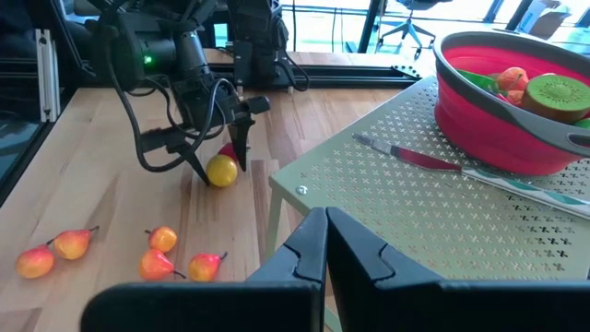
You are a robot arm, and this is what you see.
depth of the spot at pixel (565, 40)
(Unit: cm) 349.9 cm
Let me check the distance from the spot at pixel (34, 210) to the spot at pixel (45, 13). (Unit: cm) 32.3 cm
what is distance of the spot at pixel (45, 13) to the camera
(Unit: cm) 47.2 cm
